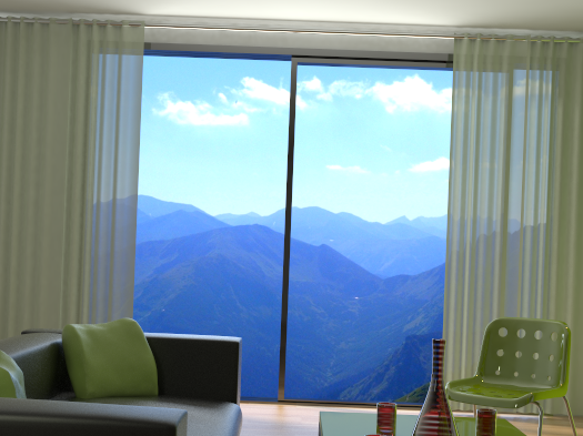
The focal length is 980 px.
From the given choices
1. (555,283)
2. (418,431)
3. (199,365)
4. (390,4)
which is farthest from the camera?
(555,283)

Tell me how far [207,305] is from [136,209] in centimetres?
633

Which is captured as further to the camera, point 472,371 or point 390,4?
point 472,371

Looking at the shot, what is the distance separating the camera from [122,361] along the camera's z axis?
4.28 metres

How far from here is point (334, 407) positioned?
6731 mm

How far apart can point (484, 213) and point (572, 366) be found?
1.19 meters

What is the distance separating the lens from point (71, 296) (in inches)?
264

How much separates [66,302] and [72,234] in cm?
47

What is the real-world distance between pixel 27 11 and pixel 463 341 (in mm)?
3741

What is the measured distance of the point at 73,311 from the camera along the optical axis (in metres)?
6.71

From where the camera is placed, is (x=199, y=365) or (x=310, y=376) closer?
(x=199, y=365)

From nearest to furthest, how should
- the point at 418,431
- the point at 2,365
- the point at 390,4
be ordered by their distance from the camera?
1. the point at 2,365
2. the point at 418,431
3. the point at 390,4

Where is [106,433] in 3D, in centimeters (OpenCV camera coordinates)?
(-41, 48, 218)

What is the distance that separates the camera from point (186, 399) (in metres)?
4.29

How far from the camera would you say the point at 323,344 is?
42.6 feet

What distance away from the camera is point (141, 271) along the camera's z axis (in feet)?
41.8

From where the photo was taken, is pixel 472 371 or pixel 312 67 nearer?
pixel 472 371

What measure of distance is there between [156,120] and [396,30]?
21.2ft

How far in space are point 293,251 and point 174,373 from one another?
28.1 ft

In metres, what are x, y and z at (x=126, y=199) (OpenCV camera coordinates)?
(-1.13, -0.13, 6.74)

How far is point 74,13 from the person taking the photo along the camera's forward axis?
22.4ft

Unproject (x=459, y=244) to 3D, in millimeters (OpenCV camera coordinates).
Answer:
(1139, 182, 6690)

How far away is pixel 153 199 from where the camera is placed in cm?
1283
